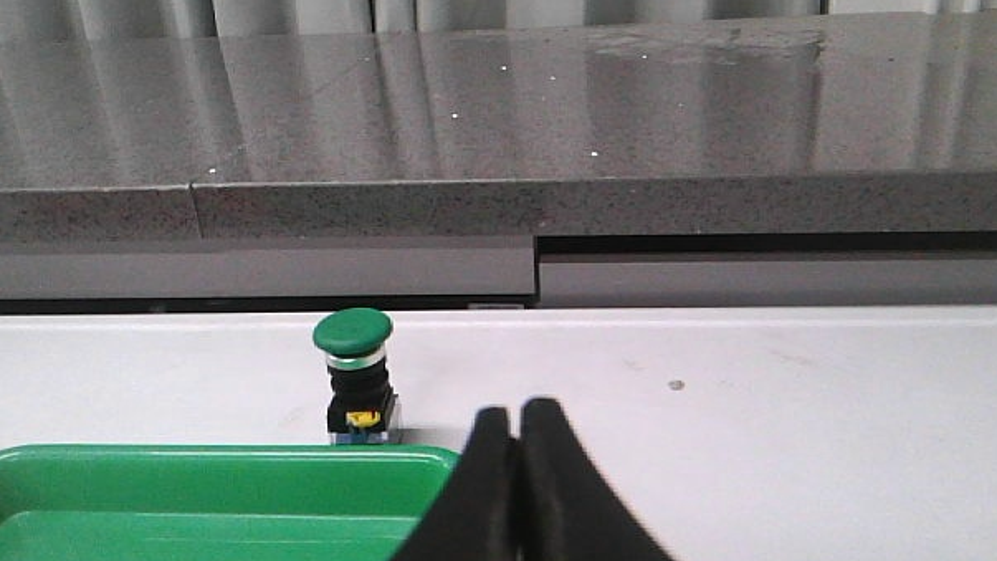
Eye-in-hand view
How far is it from the fingertips to the green tray at pixel x=200, y=543? A rough figure will do.
about 0.31 m
Measure the gap from the fingertips to the green button at pixel x=353, y=376. A rough figure will do.
about 0.29 m
